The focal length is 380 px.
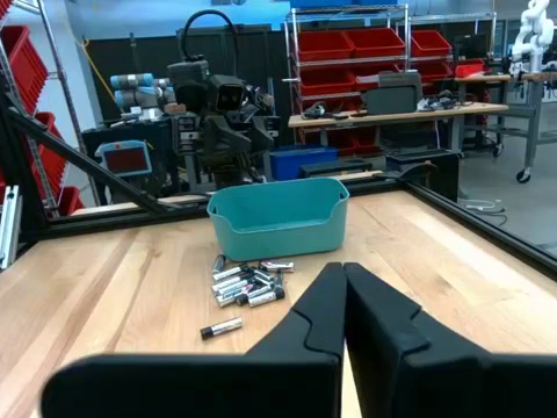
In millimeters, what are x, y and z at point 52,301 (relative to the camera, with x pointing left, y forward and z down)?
(288, 503, 119)

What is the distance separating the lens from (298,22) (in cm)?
362.1

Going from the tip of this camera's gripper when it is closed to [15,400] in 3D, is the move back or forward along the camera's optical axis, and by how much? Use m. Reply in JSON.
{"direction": "forward", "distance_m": 0.235}

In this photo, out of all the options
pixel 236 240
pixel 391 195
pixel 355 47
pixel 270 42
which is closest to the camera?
pixel 236 240

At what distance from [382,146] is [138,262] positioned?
3114 millimetres

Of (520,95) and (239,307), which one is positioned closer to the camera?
(239,307)

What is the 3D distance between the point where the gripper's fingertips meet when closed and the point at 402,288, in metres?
0.356

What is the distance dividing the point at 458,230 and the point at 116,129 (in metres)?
2.445

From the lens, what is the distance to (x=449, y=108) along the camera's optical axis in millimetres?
3157

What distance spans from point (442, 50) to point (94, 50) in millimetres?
3599

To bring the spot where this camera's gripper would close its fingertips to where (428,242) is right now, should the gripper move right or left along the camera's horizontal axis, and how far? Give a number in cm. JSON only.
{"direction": "right", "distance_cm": 20.4}

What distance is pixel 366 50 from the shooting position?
3459 millimetres

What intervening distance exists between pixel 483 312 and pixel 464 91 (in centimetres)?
375.9

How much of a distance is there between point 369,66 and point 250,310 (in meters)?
3.570

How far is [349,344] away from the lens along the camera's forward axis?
8.7cm

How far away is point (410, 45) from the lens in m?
3.534

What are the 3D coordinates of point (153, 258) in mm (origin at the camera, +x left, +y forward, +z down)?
(192, 598, 77)

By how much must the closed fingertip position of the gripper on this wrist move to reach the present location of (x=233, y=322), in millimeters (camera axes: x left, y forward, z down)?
(66, 290, 99)

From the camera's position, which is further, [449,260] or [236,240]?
[236,240]

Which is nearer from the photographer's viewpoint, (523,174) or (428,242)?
(428,242)

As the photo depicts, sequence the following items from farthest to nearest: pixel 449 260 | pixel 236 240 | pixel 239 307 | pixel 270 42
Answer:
pixel 270 42
pixel 236 240
pixel 449 260
pixel 239 307

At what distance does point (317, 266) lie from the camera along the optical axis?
1.675ft

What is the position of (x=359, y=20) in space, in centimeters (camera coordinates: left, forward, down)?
(-80.2, 366.1, -186.6)

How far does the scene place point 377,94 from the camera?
3.230 metres

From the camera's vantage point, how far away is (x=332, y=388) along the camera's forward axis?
35mm

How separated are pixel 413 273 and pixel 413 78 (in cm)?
313.7

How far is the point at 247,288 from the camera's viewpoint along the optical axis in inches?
17.99
